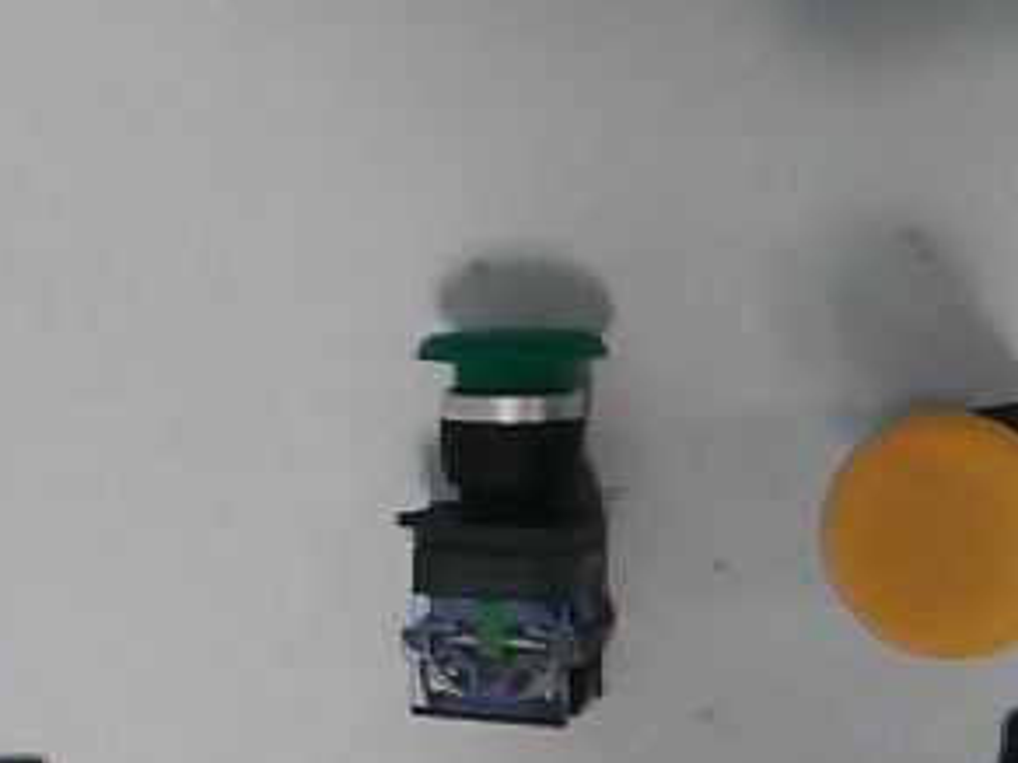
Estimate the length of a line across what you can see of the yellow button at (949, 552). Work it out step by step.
Actual span ≈ 3.7 cm
Edge pixels: (949, 411), (949, 656)
Apparent span = 656 - 411 = 245 px
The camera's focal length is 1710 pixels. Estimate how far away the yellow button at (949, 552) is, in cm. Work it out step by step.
Depth = focal length * actual span / apparent span = 1710 * 3.7 / 245 = 25.8 cm
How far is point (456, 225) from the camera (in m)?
0.367
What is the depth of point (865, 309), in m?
0.340
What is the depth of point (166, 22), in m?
0.391
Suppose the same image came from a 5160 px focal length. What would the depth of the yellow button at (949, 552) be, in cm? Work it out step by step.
Depth = focal length * actual span / apparent span = 5160 * 3.7 / 245 = 77.9 cm
